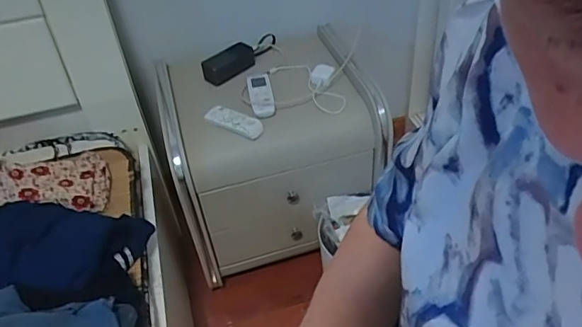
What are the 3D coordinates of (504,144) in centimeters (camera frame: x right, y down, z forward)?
(11.6, -1.1, 26.7)

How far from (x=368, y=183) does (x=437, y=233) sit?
861 mm

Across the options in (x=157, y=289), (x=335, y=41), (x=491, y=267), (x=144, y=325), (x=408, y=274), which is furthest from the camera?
(x=335, y=41)

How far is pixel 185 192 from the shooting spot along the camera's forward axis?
1089 millimetres

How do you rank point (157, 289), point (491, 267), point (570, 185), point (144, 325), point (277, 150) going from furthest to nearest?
point (277, 150) > point (157, 289) > point (144, 325) > point (491, 267) > point (570, 185)

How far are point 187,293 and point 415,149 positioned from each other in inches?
42.91

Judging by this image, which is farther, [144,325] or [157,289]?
[157,289]

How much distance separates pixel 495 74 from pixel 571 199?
3.12 inches

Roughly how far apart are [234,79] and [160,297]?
56.8cm

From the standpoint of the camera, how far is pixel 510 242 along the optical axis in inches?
10.50

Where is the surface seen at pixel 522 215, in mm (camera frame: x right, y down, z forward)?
(124, 28, 262)

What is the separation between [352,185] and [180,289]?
0.54m

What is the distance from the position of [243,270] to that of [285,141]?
1.314ft

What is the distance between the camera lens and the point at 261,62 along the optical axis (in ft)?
4.42

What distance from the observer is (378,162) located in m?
1.08

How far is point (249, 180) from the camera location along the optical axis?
108.5 centimetres

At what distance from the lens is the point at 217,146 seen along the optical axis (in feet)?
3.47

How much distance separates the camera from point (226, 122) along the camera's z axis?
109.0 cm

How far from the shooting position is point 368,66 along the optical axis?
1.25m

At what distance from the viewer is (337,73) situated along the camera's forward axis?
3.800ft

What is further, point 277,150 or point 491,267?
point 277,150

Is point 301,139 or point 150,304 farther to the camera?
point 301,139

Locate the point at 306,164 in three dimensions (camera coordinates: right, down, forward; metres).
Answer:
(0.035, 0.002, 1.121)
